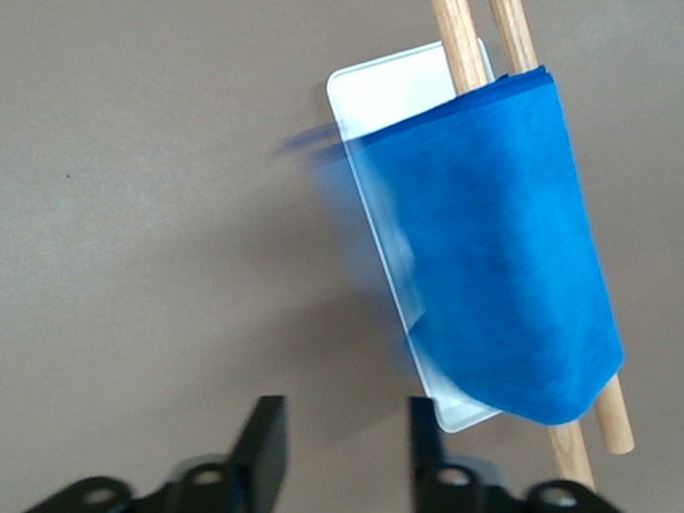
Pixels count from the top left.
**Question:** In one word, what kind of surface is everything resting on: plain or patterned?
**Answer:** Plain

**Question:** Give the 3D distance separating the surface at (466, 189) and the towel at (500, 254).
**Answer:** Roughly 0.032 meters

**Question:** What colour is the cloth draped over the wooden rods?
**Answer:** Bright blue

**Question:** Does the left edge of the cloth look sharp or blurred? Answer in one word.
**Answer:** Blurred

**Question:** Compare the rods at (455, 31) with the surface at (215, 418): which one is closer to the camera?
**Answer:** The rods at (455, 31)

